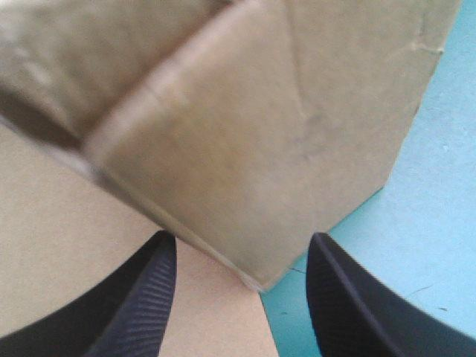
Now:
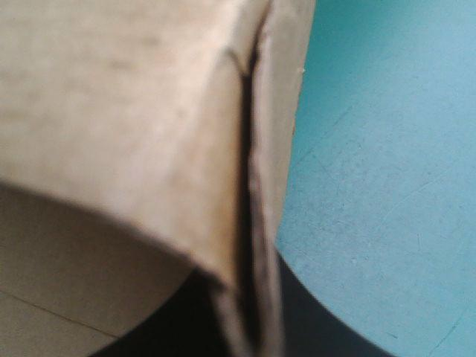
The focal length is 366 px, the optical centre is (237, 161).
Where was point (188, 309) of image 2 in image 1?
on the gripper
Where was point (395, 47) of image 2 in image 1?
out of view
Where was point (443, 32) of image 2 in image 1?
out of view
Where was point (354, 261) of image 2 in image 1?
[444, 150]
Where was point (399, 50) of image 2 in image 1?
out of view
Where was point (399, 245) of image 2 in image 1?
out of view
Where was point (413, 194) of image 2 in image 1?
out of view
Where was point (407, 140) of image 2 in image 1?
out of view
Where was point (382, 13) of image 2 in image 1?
out of view
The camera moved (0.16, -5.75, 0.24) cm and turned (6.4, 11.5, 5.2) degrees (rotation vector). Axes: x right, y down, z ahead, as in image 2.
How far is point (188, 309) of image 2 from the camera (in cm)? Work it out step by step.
In image 1: it moves with the camera, so can't triangulate
Depth ≈ 7.5 cm
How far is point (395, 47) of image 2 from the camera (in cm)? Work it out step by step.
In image 1: out of view, so can't triangulate
Depth ≈ 34.1 cm
